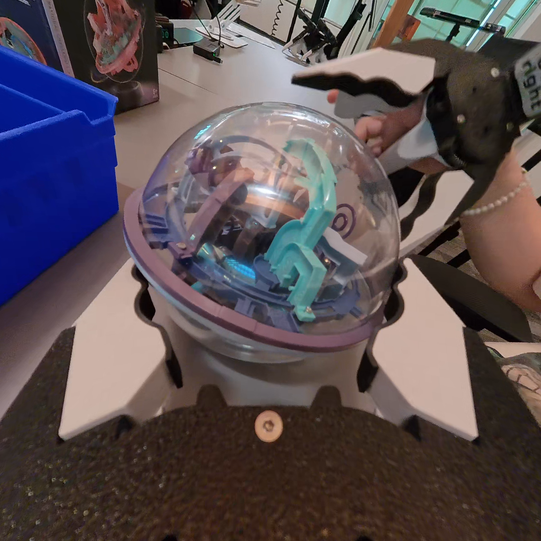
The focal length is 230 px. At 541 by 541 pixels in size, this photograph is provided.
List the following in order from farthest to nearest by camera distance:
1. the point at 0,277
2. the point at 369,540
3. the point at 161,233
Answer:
the point at 0,277
the point at 161,233
the point at 369,540

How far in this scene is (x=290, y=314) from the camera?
9.4cm

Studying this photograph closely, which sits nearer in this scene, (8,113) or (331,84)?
(331,84)

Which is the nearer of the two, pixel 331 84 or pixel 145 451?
pixel 145 451

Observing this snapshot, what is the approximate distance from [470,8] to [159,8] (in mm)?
5570

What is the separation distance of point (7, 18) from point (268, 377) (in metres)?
0.440

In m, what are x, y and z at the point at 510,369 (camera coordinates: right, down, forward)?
(0.244, 0.101, 0.231)

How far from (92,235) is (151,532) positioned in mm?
236

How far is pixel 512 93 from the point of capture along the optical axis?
0.169 metres

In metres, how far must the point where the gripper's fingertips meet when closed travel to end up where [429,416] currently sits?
0.116

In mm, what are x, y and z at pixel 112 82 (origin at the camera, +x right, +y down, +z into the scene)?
(-217, -258, 311)

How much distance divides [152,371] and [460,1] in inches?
302.36

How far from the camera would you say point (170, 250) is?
3.76 inches

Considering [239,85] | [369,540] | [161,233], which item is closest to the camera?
[369,540]

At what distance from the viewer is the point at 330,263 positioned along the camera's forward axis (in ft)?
0.323

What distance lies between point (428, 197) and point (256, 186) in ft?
0.498

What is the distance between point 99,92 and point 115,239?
11.3cm

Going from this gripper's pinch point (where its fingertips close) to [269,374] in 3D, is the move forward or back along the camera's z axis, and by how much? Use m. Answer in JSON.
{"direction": "forward", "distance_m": 0.029}

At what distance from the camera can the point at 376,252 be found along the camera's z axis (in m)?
0.108

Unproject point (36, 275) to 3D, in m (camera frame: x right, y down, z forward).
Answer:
(-0.175, 0.004, 0.169)

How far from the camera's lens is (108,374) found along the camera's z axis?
6.4 centimetres

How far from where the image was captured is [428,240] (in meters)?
1.675

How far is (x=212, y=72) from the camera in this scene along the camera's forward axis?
0.615m

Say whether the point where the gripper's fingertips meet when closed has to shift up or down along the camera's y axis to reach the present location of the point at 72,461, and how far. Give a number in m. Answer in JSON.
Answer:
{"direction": "down", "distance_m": 0.055}

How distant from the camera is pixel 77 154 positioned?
155 millimetres

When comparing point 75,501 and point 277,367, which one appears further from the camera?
point 277,367

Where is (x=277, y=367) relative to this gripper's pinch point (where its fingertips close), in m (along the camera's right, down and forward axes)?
(0.006, 0.095, 0.035)
